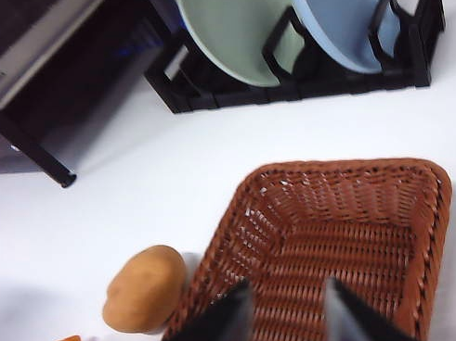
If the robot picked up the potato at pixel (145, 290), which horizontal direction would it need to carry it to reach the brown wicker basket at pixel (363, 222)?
Right
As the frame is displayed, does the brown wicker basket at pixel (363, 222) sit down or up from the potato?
Up
